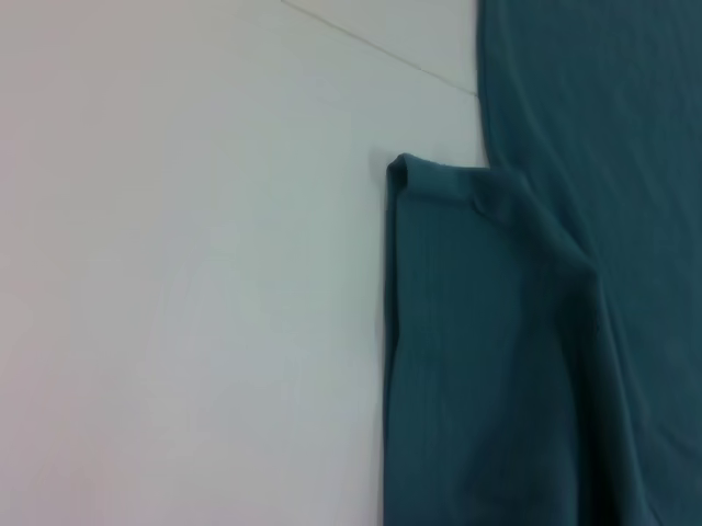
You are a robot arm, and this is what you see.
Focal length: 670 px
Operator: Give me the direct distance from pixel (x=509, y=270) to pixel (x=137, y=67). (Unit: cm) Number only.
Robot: 17
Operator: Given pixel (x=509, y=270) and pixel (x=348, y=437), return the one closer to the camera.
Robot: pixel (x=348, y=437)
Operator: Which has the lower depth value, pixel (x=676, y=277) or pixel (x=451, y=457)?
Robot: pixel (x=451, y=457)
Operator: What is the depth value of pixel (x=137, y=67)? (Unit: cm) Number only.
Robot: 25
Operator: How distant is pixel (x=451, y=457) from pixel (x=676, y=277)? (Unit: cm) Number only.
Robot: 18
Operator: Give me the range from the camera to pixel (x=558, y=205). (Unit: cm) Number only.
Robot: 32
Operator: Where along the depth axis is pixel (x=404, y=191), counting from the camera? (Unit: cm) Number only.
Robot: 27
